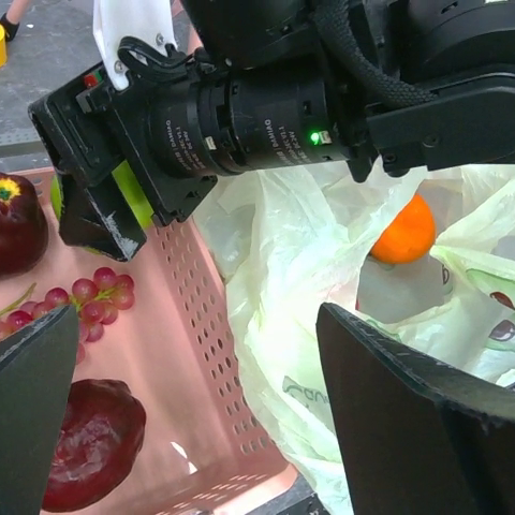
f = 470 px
### To align with the stationary gripper, must the orange at 406,240 move right? True or false?
false

### Quick check: if the gripper pushes 50 centimeters straight ahead, do the fingertips go beyond the orange at 406,240? True or false?
true

